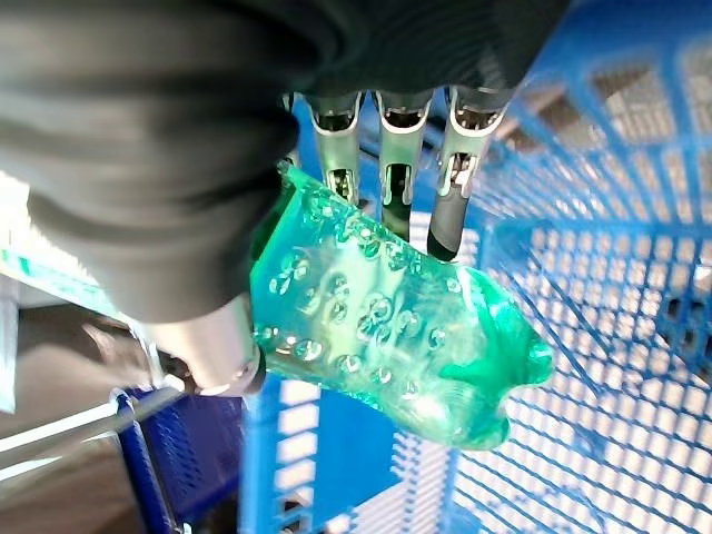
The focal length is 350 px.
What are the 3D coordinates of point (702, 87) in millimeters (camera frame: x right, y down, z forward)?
(116, -63, 109)

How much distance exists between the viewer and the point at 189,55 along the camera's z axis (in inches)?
1.66

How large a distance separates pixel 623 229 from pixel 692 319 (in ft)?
0.24

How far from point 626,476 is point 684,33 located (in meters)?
0.29

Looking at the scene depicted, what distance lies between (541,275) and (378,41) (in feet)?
0.95

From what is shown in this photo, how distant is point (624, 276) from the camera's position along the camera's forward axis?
258 mm

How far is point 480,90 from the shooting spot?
0.09 m

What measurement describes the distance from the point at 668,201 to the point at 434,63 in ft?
0.71

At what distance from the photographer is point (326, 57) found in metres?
0.06

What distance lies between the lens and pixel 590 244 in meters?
0.27

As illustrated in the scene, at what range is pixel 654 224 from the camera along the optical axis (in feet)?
0.79

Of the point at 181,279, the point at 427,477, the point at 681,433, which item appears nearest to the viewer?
the point at 181,279

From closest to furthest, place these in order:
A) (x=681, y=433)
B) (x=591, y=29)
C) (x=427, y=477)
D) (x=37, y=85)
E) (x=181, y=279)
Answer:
(x=37, y=85)
(x=181, y=279)
(x=591, y=29)
(x=681, y=433)
(x=427, y=477)

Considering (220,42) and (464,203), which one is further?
(464,203)

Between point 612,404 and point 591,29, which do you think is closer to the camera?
point 591,29

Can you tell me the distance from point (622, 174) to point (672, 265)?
0.11 metres

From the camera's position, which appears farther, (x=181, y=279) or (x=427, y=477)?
(x=427, y=477)

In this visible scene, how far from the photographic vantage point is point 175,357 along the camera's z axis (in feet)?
0.25

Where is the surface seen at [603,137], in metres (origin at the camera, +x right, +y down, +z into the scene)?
(0.114, -0.063, 0.151)

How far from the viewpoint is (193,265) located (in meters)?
0.06

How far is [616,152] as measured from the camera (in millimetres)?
162

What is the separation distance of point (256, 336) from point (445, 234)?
0.09 meters

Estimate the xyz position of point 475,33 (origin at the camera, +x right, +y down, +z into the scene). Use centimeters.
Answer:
(2.4, -4.5, 6.3)
